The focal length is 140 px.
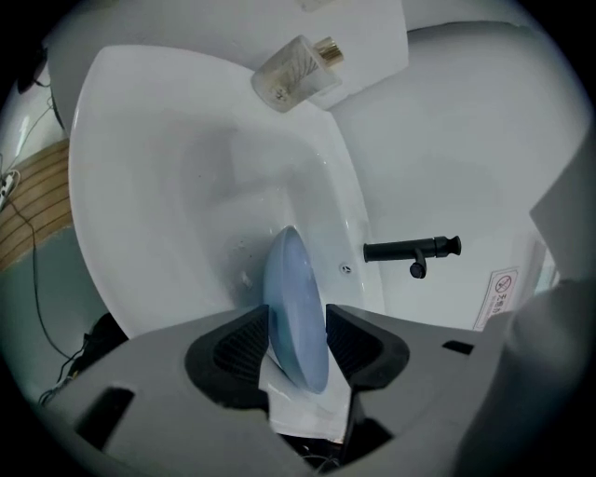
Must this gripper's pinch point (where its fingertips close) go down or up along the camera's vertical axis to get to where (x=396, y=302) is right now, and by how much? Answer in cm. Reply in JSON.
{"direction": "down", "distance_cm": 17.2}

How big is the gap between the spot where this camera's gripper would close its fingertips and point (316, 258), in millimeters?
211

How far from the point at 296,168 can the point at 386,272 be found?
1.276ft

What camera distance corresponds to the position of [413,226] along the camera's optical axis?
305mm

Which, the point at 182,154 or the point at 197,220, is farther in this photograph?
the point at 197,220

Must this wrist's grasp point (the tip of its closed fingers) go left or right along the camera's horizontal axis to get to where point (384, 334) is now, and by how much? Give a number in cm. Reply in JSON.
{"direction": "right", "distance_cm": 2.9}

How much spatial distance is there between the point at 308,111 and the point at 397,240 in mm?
373

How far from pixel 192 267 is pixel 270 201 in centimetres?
16.6

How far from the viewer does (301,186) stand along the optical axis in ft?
0.86

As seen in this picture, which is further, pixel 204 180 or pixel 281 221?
pixel 281 221

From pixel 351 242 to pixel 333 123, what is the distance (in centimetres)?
28.7

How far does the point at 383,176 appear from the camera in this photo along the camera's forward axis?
11.94 inches

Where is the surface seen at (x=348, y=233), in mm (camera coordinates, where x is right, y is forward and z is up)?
(98, 267, 7)

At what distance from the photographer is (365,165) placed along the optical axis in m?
0.31

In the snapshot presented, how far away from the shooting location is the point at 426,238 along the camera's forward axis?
0.966ft

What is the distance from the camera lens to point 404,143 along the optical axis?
9.69 inches

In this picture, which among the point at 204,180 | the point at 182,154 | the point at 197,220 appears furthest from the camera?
the point at 197,220

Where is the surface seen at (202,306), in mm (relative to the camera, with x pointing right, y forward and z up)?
(-126, 153, -91)

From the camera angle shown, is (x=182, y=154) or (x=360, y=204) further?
(x=360, y=204)

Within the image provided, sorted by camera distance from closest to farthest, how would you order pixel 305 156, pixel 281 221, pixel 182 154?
pixel 182 154, pixel 305 156, pixel 281 221

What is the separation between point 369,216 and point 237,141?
1.140 ft

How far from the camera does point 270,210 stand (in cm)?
25.1

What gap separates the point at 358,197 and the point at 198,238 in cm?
32.9

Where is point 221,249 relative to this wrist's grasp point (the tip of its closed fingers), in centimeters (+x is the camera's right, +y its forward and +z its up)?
(-11.8, 7.4, 3.6)

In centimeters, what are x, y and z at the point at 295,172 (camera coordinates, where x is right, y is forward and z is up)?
(-0.6, 24.6, 11.9)

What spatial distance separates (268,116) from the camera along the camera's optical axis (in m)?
0.14

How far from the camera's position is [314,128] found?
0.705ft
